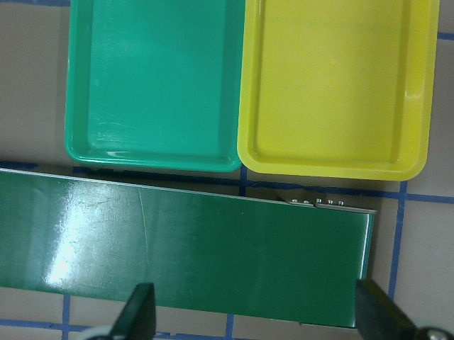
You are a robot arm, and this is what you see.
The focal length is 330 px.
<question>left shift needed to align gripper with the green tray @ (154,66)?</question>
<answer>yes</answer>
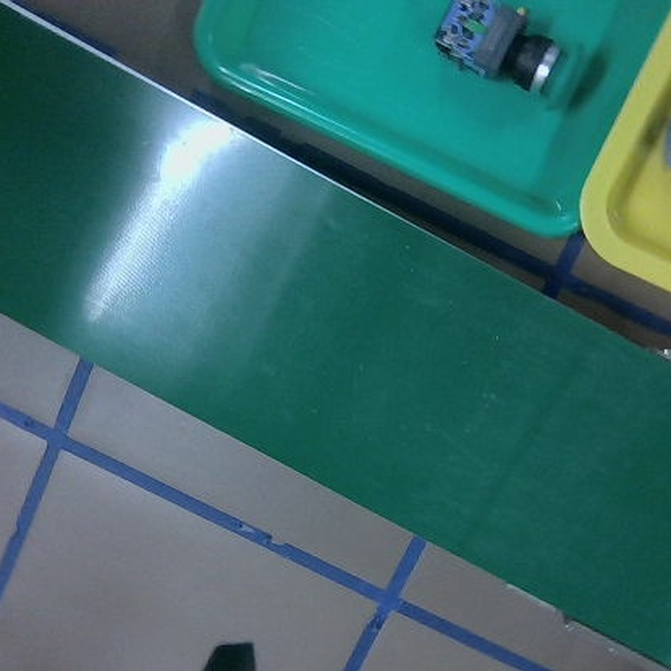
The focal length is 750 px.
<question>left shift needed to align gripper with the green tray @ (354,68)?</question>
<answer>yes</answer>
